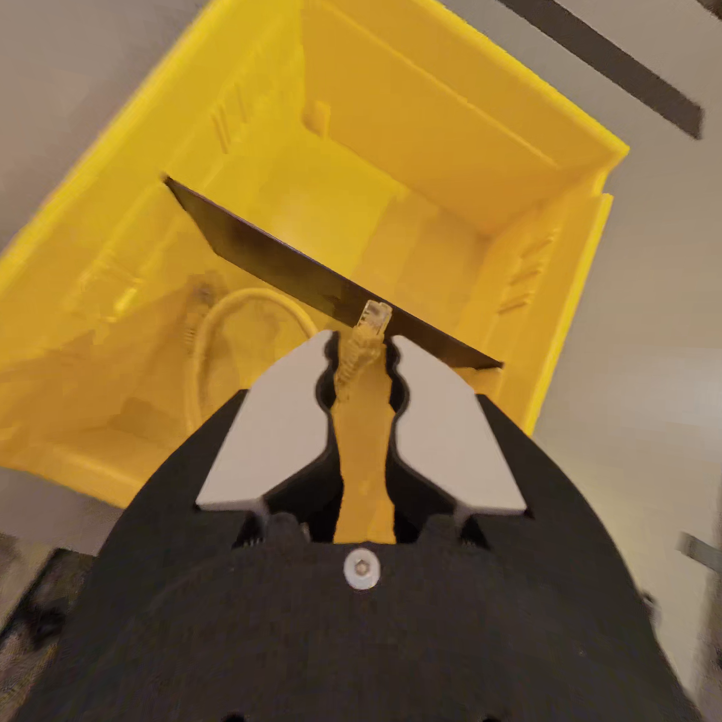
Operator: How far from the camera would you say the yellow bin located at x=449, y=129 is?
Robot: 8.0 in
Operator: Where along the depth axis is point x=660, y=501, counting from the camera?
Robot: 11.2 in
Operator: How far do you reckon point x=386, y=17 is from point x=455, y=141?
Robot: 3.0 in
Operator: Tell me how far into the scene point x=455, y=141 sits, measured from the camera.
Robot: 8.2 in
Operator: Can you tell how far point x=44, y=449 is from the camera?
Robot: 5.7 in
Operator: Work out how far point x=485, y=163 is from the camera's viewpoint.
Robot: 8.4 in
